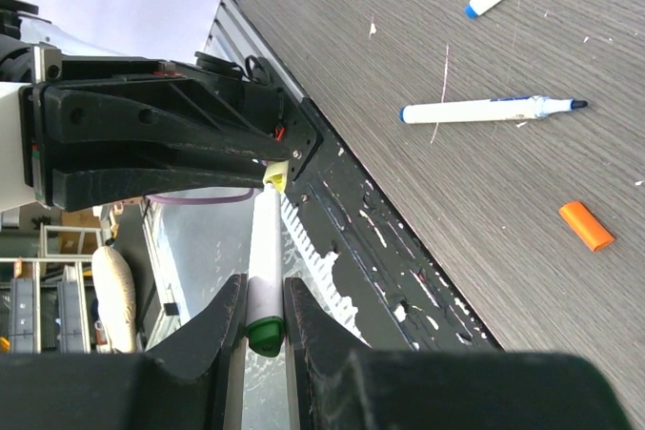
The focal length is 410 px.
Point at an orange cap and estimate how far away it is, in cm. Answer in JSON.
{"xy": [574, 212], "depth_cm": 24.4}
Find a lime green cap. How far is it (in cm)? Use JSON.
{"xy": [265, 331], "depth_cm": 11.9}
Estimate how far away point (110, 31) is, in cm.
66.9
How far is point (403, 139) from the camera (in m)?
0.37
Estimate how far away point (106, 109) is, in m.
0.19
